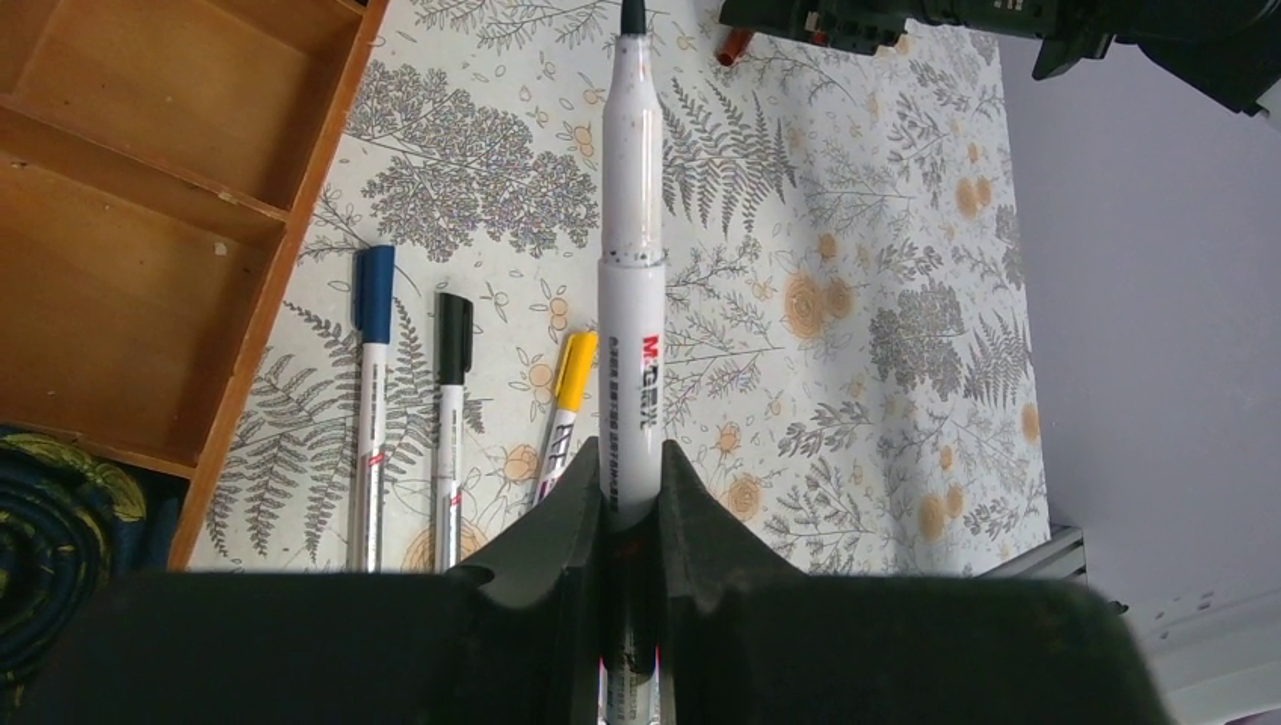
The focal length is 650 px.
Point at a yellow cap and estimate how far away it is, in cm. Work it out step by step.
Location: (580, 346)
Opposite edges: (564, 407), (583, 333)
Span in pixels = √((583 - 564)² + (407 - 333)²) = 76 px
Physical span ≈ 3.8 cm
Depth = focal length · physical span / span in pixels = 650 · 3.8 / 76 = 32.5 cm
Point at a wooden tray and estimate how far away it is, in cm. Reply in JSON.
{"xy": [175, 98], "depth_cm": 23.4}
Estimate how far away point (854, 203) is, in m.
0.498
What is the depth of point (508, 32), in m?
0.325
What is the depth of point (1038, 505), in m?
0.657
